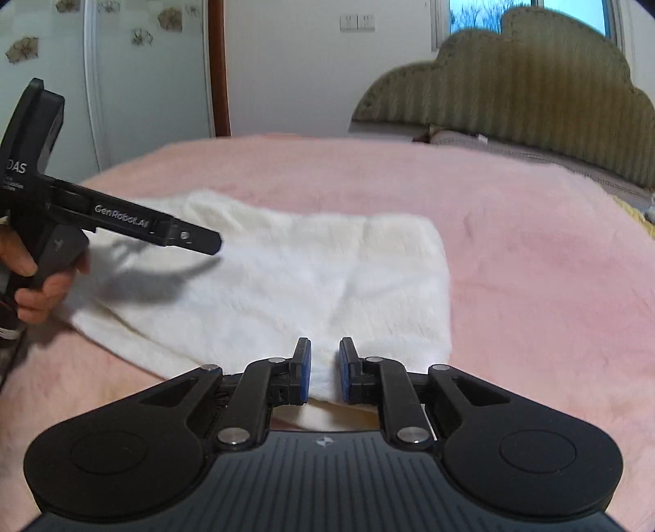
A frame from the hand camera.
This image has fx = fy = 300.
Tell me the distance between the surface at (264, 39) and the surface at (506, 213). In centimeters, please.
154.4 centimeters
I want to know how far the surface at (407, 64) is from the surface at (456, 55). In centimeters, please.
23.6 centimeters
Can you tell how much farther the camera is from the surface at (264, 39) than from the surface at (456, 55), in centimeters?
22.2 centimeters
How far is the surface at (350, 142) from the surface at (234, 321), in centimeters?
61.6 centimeters
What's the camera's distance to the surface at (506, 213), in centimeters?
36.5 centimeters
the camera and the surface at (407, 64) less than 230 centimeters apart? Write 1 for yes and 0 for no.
1
